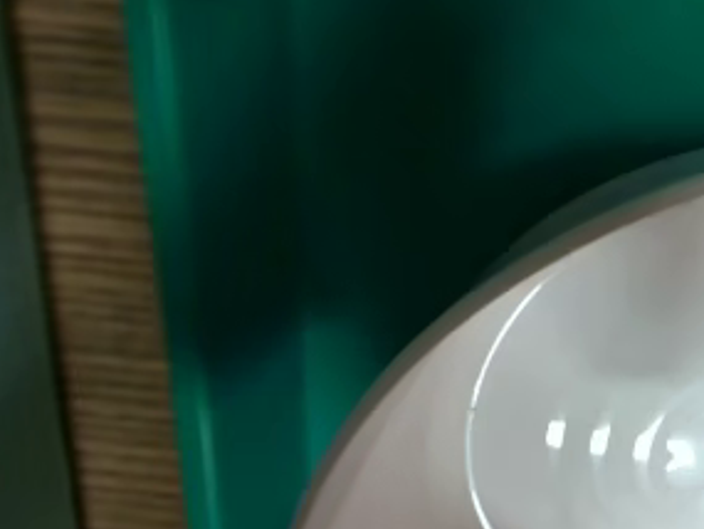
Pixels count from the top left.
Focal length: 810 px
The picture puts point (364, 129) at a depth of 11.0 cm.
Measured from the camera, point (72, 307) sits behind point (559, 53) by 3.3 cm.
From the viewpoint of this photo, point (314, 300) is 12.1 cm away.
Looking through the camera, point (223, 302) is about 11.6 cm away.
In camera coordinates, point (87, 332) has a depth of 13.5 cm.
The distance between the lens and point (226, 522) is 12.6 cm.
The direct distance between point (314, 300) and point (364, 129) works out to 2.7 cm.
